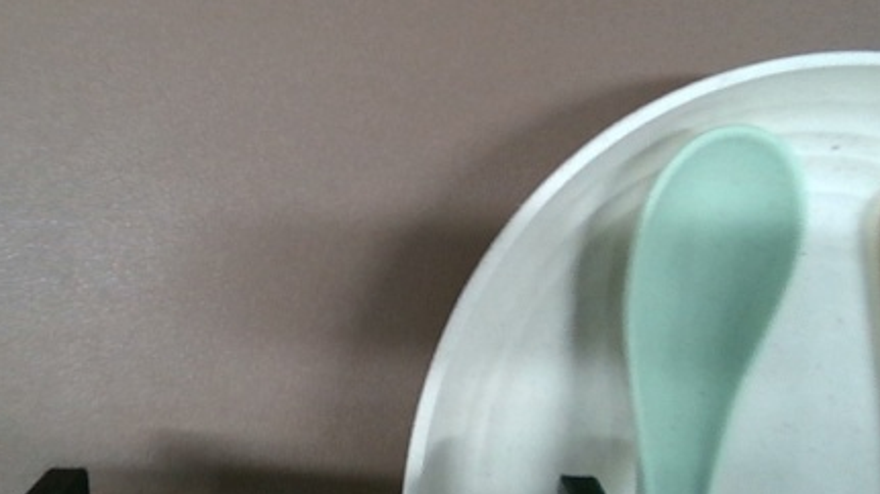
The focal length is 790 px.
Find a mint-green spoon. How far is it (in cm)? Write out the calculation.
Location: (719, 233)
Edges: (641, 480), (753, 128)
Apparent span = √((753 − 641)² + (480 − 128)²) = 369 px
Real span ≈ 8.4 cm
Distance from the camera = focal length × real span / apparent span = 790 × 8.4 / 369 = 18.0 cm
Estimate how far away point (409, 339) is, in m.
0.188
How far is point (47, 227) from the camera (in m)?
0.185
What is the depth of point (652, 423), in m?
0.178
